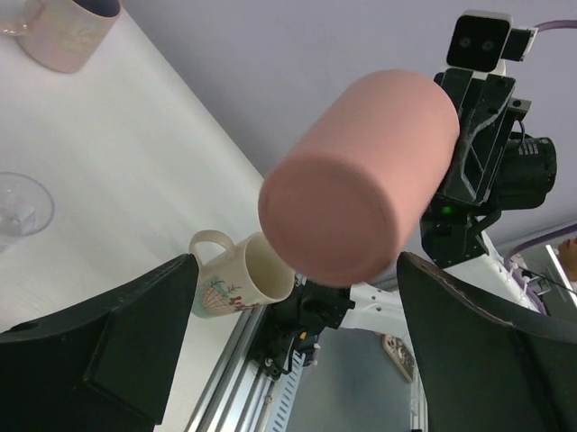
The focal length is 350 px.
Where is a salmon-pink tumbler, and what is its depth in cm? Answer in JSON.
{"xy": [343, 202], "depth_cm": 12.6}
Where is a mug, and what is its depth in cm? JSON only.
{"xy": [247, 276], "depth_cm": 41.5}
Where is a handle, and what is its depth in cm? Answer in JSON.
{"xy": [209, 236], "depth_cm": 42.6}
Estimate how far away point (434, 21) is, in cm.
56.5
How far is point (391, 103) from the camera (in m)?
0.158
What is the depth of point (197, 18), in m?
0.661
